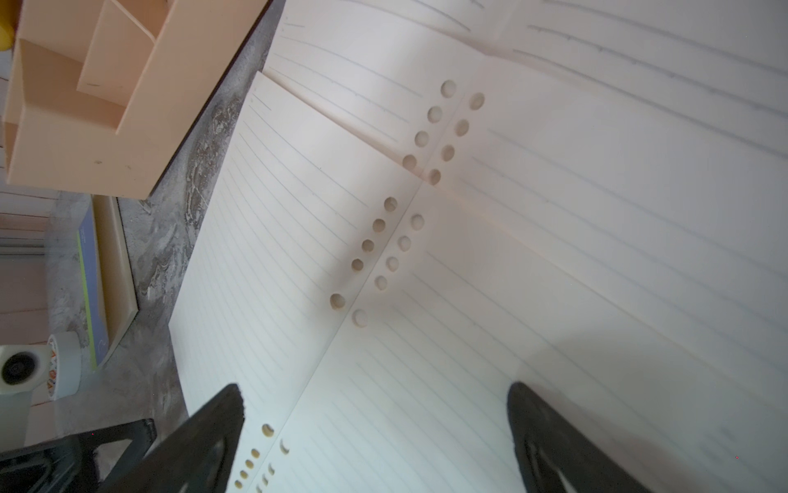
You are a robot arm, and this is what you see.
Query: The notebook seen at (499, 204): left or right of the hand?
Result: right
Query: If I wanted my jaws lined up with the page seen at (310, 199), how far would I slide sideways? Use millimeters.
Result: left: 37 millimeters
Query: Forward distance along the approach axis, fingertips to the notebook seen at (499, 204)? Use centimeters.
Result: 3.9 centimeters
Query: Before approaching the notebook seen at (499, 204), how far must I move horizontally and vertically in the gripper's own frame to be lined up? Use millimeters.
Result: right: 46 millimeters, up: 53 millimeters
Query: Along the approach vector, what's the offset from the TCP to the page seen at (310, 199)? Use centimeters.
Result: 7.4 centimeters
